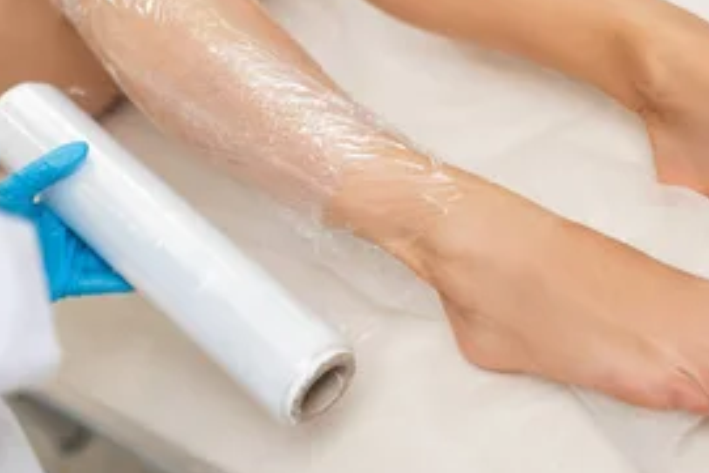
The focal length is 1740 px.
Along the camera's viewing axis, the roll of plastic wrap is 1079 mm out.
Depth comparison of the spot at pixel (501, 448) and the spot at pixel (375, 84): the farther is the spot at pixel (375, 84).
From the look of it, the spot at pixel (540, 424) is 1038 mm from the camera.
